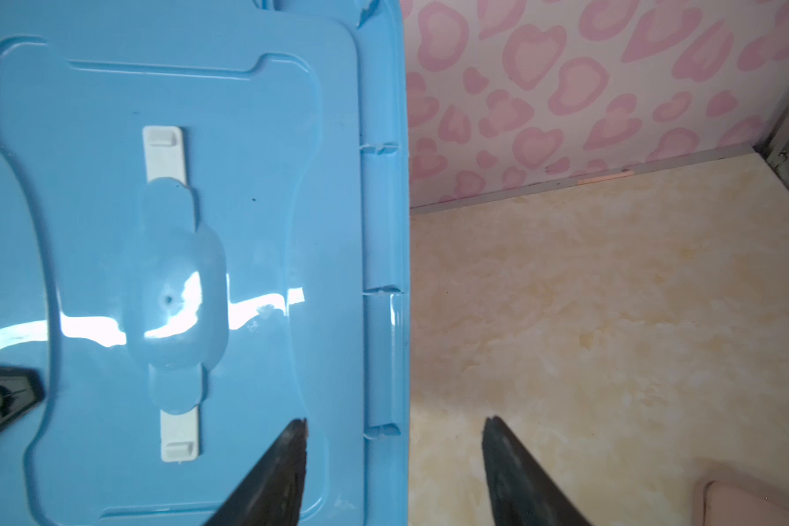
If this photo were rotated 180 degrees, which would then sit nearer the bottom edge, the blue lid at pixel (190, 263) or the white latch at pixel (161, 138)?
The white latch
Coming at the white latch at pixel (161, 138) from the side opposite the gripper: is that from the right or left in the image?
Left
